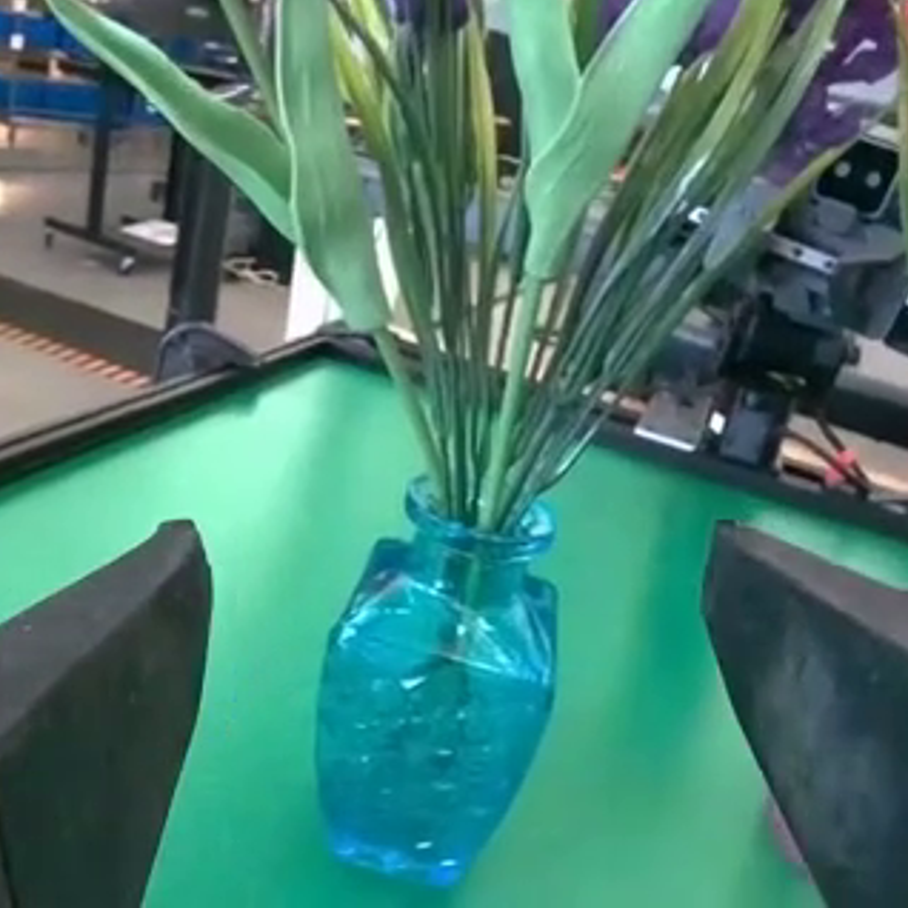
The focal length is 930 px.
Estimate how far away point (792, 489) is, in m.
0.708
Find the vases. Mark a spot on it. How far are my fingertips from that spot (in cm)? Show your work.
Where the fingertips would meet: at (468, 564), depth ≈ 11.0 cm
Vases: at (446, 566), depth ≈ 27.2 cm
Forward = object depth - fingertip depth = 27.2 - 11.0 = 16.2 cm
Right of the fingertips ≈ 0.9 cm
Down from the fingertips ≈ 2.9 cm
Total distance = √(forward² + right² + down²) = √(16.2² + 0.9² + 2.9²) = 16.5 cm
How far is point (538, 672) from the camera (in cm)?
26.9
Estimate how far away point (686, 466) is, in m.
0.730
